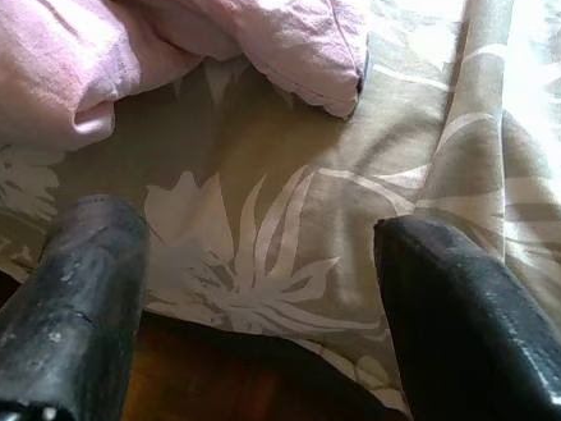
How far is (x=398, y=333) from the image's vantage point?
0.093 meters

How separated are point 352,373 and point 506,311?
31.5 cm

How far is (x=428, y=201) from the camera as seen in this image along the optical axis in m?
0.243

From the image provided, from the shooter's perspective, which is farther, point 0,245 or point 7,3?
point 0,245

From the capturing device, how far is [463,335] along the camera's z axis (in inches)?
2.72

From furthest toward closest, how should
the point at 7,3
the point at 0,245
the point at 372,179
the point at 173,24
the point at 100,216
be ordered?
the point at 0,245, the point at 372,179, the point at 173,24, the point at 7,3, the point at 100,216

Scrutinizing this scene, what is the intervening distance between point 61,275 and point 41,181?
0.231 m

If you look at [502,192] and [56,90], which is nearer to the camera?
[56,90]

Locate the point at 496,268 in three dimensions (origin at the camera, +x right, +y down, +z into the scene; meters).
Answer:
(0.030, 0.008, 0.075)

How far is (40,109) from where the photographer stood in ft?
0.563

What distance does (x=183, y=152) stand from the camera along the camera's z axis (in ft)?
0.831

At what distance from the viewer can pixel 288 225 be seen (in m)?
0.255

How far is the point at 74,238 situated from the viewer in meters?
0.071

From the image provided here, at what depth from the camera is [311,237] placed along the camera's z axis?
0.255 m

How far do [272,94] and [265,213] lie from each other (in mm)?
59

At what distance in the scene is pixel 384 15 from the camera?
0.265 meters

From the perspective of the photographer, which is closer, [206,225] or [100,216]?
[100,216]

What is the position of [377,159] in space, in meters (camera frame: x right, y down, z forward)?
(0.045, -0.024, 0.246)

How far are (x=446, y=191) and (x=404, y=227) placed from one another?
0.516 feet

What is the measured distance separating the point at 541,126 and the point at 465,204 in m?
0.057

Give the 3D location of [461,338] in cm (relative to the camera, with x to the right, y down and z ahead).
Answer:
(2.4, 1.7, 7.0)

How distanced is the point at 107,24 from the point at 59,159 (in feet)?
0.313

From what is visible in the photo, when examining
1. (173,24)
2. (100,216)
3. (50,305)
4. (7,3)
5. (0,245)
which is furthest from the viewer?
(0,245)
